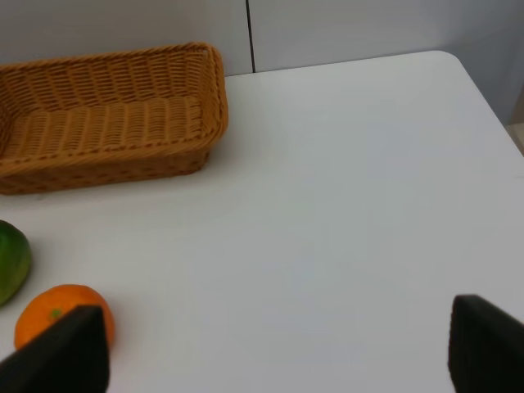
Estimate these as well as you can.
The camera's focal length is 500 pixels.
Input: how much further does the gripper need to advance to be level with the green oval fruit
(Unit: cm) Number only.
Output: 27.9
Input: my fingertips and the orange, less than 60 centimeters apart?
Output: Yes.
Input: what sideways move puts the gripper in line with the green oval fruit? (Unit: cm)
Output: left 20.8
